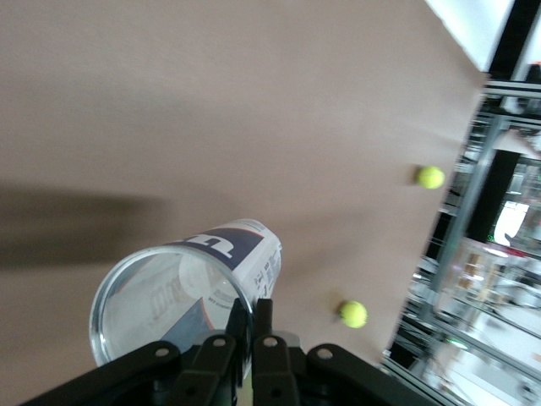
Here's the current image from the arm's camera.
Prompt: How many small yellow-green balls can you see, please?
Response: Two.

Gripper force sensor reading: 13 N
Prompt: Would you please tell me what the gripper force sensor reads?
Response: The gripper force sensor reads 13 N.

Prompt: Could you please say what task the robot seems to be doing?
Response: It seems to be grasping or moving a cylindrical container with its gripper.

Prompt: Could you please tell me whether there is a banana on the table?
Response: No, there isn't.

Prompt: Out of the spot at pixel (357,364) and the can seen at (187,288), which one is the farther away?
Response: The can seen at (187,288).

